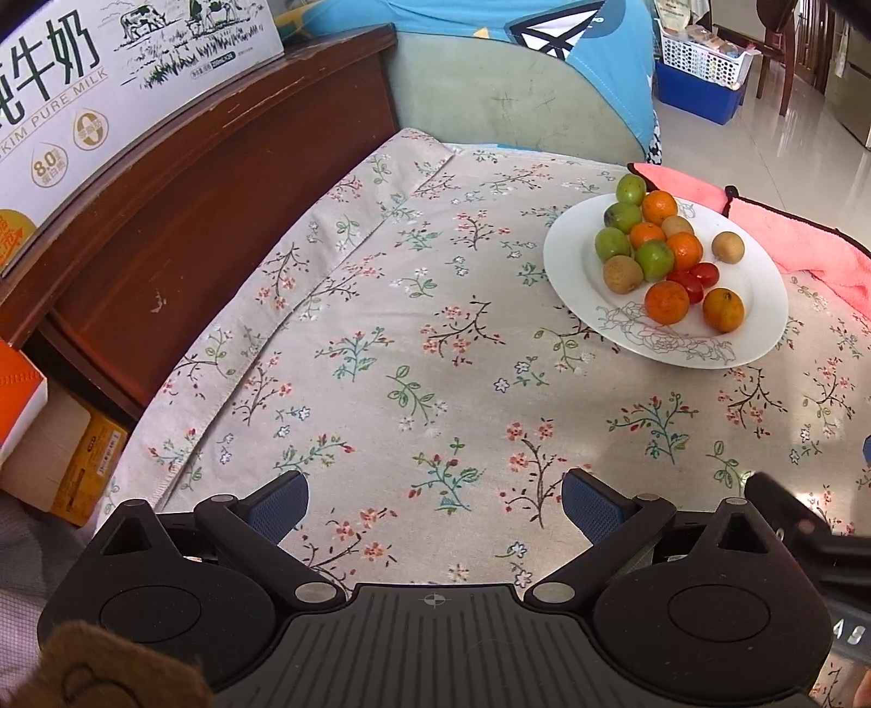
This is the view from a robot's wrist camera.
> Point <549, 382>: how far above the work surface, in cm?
About 0.0 centimetres.
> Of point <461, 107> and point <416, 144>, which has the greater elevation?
Point <461, 107>.
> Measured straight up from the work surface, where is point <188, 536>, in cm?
About 13.4 centimetres.
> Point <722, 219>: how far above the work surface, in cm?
About 1.8 centimetres.
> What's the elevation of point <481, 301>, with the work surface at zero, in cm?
About 0.0 centimetres.
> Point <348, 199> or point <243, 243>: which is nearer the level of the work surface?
Point <348, 199>.
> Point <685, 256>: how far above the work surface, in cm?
About 2.6 centimetres.
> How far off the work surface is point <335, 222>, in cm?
About 2.3 centimetres.
